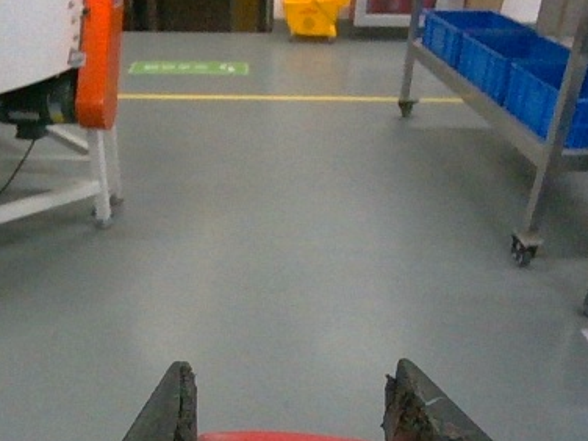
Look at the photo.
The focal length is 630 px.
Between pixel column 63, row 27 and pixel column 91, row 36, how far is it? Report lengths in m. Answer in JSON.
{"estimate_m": 0.11}
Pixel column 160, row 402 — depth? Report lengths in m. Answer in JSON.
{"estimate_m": 0.08}
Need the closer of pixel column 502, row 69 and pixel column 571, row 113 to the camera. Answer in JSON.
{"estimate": "pixel column 571, row 113"}
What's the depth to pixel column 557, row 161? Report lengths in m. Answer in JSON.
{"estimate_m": 1.99}
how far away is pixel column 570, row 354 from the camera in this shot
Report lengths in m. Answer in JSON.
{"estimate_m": 1.77}
